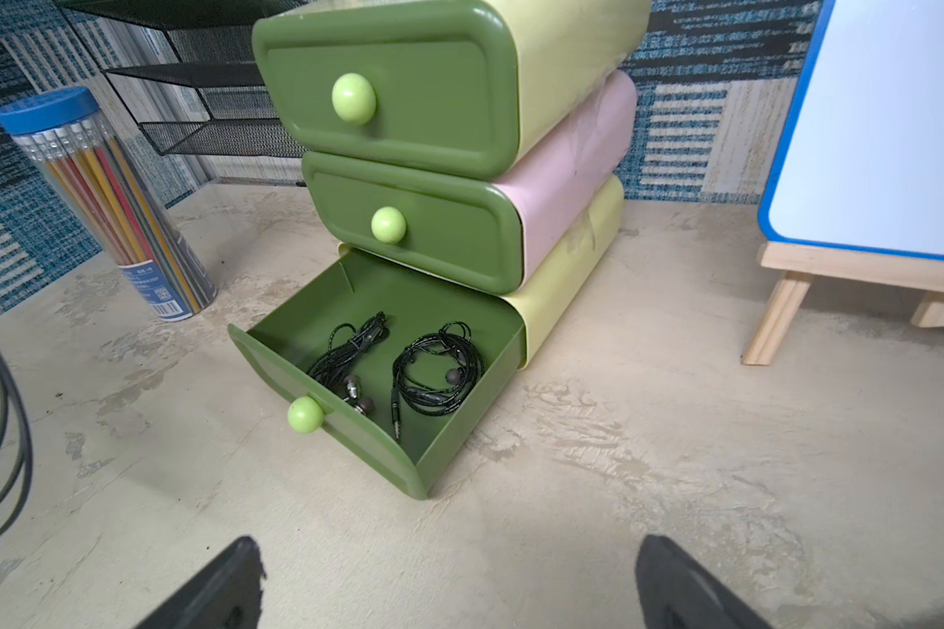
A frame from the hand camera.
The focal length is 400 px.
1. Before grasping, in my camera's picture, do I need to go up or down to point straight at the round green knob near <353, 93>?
up
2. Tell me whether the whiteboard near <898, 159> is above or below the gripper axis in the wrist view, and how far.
up by 7.2 centimeters
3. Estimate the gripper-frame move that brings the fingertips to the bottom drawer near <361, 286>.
left by 9.6 centimeters, down by 5.2 centimeters, forward by 32.4 centimeters
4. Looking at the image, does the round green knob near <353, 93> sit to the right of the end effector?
no
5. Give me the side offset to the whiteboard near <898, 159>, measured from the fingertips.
right by 24.6 centimeters
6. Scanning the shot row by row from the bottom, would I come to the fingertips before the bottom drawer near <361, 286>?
yes
